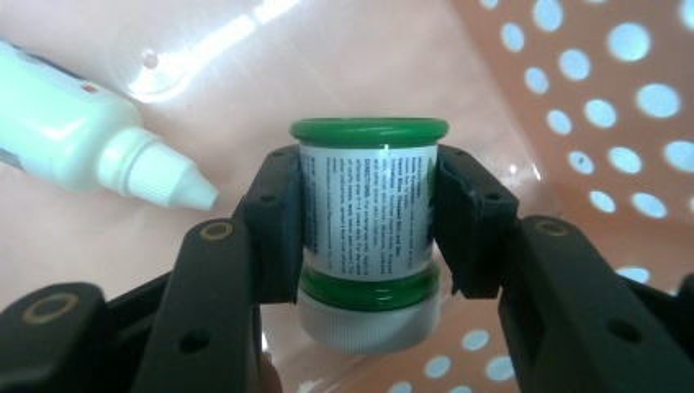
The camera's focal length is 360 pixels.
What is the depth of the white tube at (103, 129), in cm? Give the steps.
Physical size ~ 2.9 cm
Endpoints: (76, 189), (119, 96)
Size in the image = sqrt((119 - 76)**2 + (189 - 96)**2) = 102 px
Depth = focal length * physical size / size in the image = 360 * 2.9 / 102 = 10.2 cm
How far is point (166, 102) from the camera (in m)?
0.119
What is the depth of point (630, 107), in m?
0.087
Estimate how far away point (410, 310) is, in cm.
8.5
